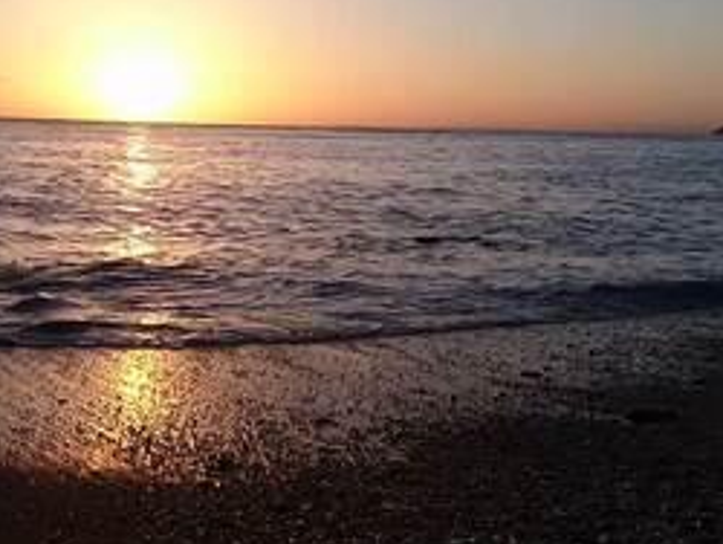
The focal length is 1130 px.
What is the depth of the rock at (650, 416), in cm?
760.5
